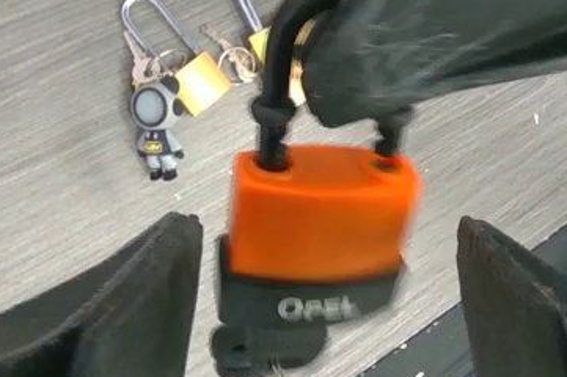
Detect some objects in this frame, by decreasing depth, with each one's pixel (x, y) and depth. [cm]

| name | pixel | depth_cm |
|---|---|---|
| small metal key | [241, 58] | 37.2 |
| small metal key | [145, 69] | 33.8 |

